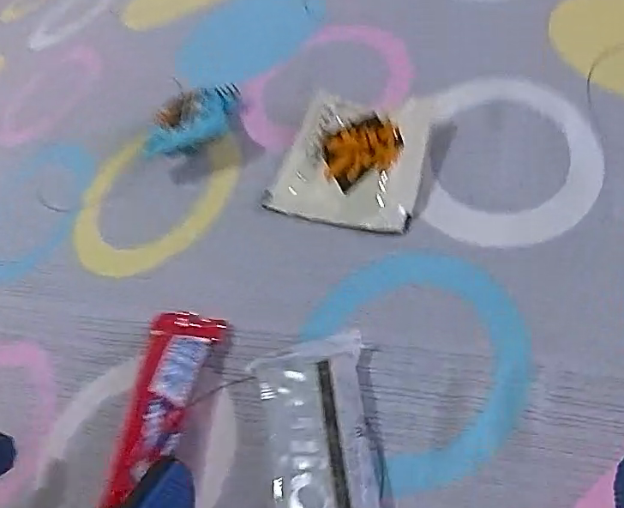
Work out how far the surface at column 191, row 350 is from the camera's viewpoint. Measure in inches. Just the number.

8.6

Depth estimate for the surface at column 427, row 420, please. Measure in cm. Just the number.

19.2

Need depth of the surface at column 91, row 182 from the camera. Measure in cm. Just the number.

31.1

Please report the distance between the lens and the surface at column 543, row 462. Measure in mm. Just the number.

171

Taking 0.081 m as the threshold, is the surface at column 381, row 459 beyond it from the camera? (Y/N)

Y

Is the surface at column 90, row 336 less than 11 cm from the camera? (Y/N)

N

